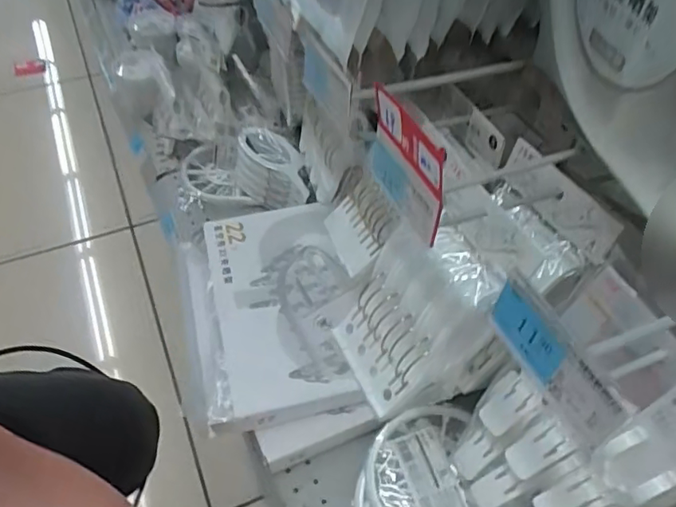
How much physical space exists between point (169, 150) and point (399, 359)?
715mm

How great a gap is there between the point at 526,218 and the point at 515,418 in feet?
0.55

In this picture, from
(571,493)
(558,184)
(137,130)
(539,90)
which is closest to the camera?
(571,493)

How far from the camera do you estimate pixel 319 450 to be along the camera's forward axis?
2.247ft

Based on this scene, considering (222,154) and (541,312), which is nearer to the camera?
(541,312)

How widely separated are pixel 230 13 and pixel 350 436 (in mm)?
746

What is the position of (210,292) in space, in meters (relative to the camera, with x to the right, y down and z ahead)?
(-0.172, 0.052, 0.760)

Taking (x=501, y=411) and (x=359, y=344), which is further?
(x=359, y=344)

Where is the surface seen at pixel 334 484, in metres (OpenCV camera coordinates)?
(-0.004, 0.272, 0.667)

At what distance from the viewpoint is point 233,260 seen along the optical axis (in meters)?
0.79

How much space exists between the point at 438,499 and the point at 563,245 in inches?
12.04

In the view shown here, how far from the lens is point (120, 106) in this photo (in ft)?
3.70

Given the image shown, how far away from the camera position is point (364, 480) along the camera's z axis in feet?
2.07

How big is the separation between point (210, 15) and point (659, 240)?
92.8cm

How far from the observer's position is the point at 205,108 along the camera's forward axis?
3.330ft

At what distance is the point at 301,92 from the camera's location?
665 mm

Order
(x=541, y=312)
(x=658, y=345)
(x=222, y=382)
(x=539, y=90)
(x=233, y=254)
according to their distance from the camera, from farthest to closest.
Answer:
1. (x=233, y=254)
2. (x=222, y=382)
3. (x=539, y=90)
4. (x=658, y=345)
5. (x=541, y=312)

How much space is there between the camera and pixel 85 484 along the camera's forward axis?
1.135 feet

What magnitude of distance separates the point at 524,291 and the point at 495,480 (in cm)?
26.5

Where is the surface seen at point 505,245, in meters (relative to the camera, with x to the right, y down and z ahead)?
(0.123, -0.006, 0.419)

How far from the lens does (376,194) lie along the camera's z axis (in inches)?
21.96

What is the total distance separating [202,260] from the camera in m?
0.80

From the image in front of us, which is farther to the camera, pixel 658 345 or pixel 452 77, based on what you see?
pixel 452 77
